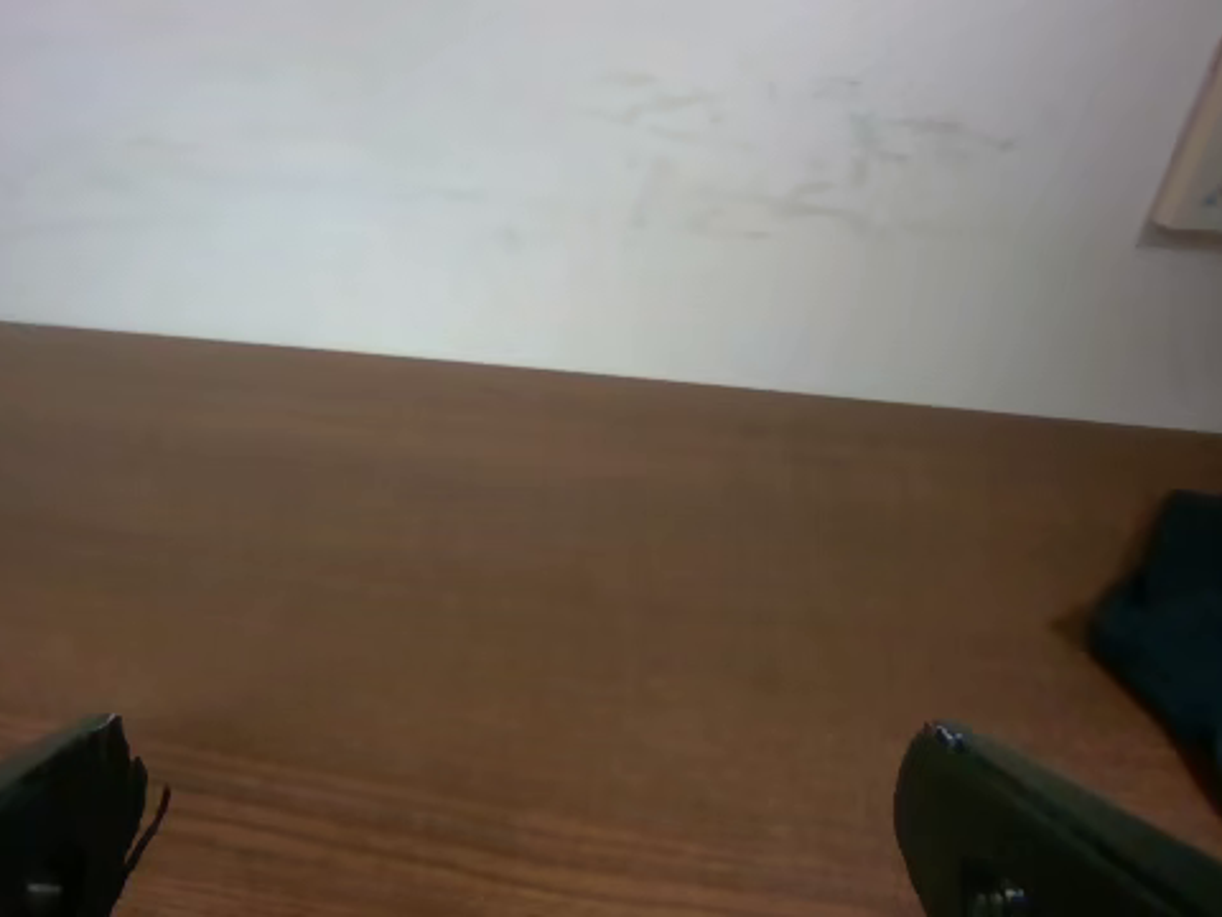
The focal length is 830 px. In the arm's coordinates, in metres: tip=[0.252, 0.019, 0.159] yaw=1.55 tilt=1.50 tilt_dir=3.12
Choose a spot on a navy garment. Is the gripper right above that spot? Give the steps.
Navy garment: at (1218, 625)
Spot straight below the gripper: below the picture
Error right in the picture ~ 0.315 m
Error up in the picture ~ 0.219 m
Picture right, in the arm's axes = (cos(yaw), sin(yaw)) = (cos(1.55), sin(1.55)) = (0.021, 1.000)
Picture up, in the arm's axes = (-sin(yaw), cos(yaw)) = (-1.000, 0.021)
Move = error right * picture right + error up * picture up = 0.315 * (0.021, 1.000) + 0.219 * (-1.000, 0.021) = (-0.212, 0.320) m
Target = tip + move = (0.252, 0.019) + (-0.212, 0.320) = (0.040, 0.339) m
Distance to move = sqrt((-0.212)**2 + 0.320**2) = 0.384 m
Lined up (within 0.02 m)? 0.384 >= 0.02, so no
